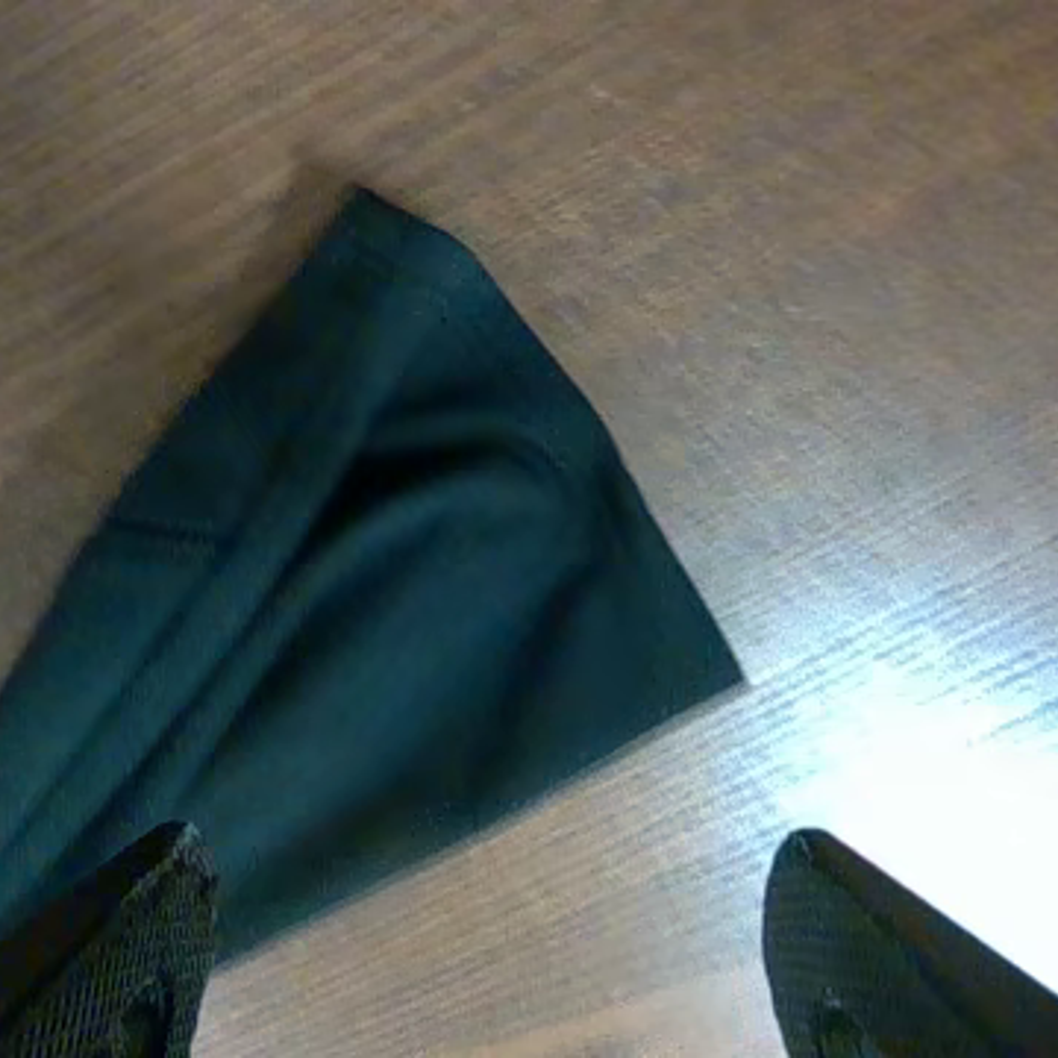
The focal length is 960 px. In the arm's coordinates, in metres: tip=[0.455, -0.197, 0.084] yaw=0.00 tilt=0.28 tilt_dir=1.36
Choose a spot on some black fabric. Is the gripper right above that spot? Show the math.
Black fabric: at (374, 621)
Where the gripper would land: (460, 633)
Gap right in the picture ≈ -0.016 m
Gap up in the picture ≈ 0.002 m
Picture right, in the arm's axes = (cos(yaw), sin(yaw)) = (cos(0.00), sin(0.00)) = (1.000, 0.000)
Picture up, in the arm's axes = (-sin(yaw), cos(yaw)) = (0.000, 1.000)
Move = gap right × picture right + gap up × picture up = -0.016 × (1.000, 0.000) + 0.002 × (0.000, 1.000) = (-0.016, 0.002) m
Goal = tip + move = (0.455, -0.197) + (-0.016, 0.002) = (0.439, -0.195) m
Distance to move = √((-0.016)² + 0.002²) = 0.016 m
Lined up (within 0.02 m)? 0.016 < 0.02, so yes
